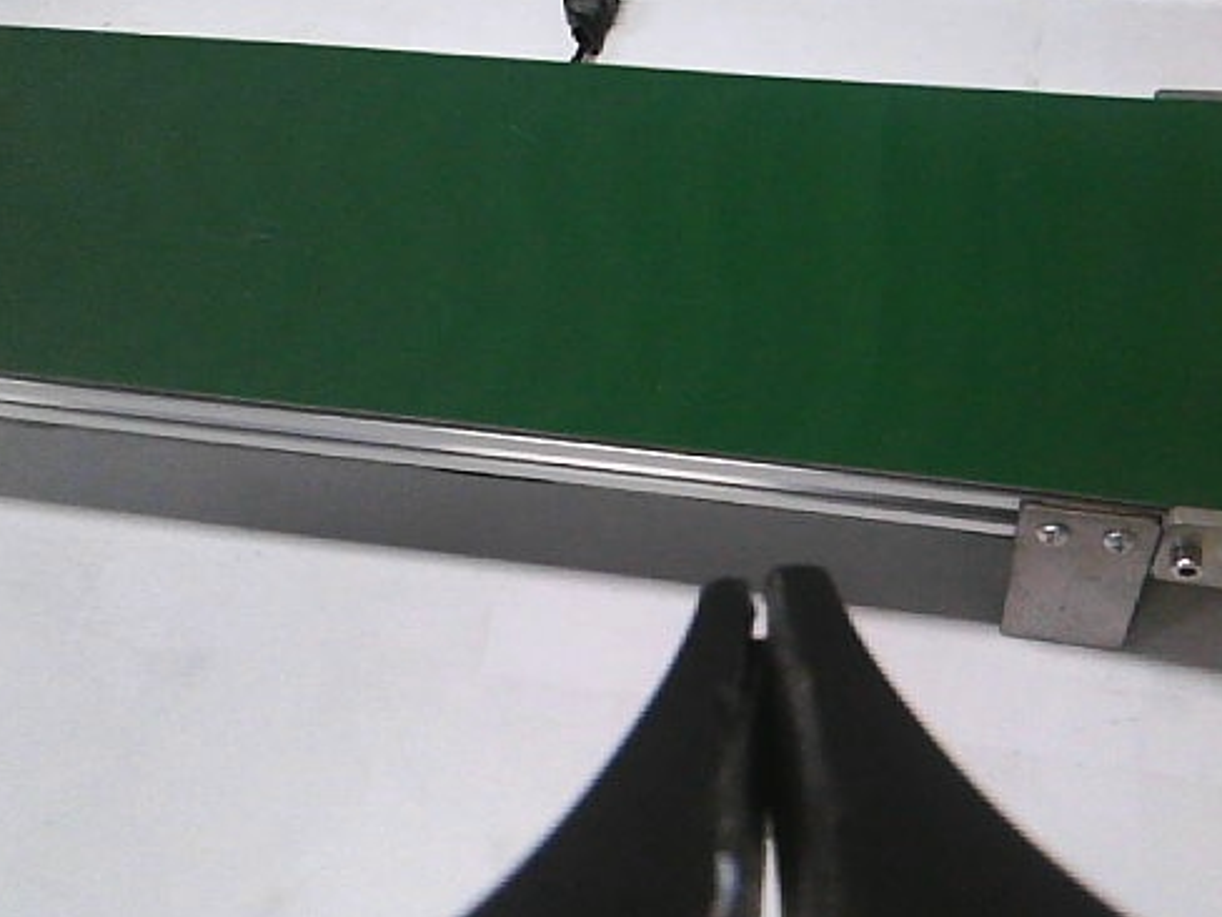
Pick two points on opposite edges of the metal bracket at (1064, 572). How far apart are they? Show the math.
True size: about 3.3 cm
Opposite edges: (1012, 565), (1144, 585)
Apparent size = sqrt((1144 - 1012)^2 + (585 - 565)^2) = 134 px
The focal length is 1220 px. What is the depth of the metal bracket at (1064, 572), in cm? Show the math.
Depth = focal length * true size / apparent size = 1220 * 3.3 / 134 = 30.0 cm
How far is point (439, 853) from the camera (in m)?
0.323
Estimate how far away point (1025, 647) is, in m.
0.346
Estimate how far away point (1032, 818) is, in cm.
31.7
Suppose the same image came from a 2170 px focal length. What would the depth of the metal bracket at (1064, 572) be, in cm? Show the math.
Depth = focal length * true size / apparent size = 2170 * 3.3 / 134 = 53.4 cm
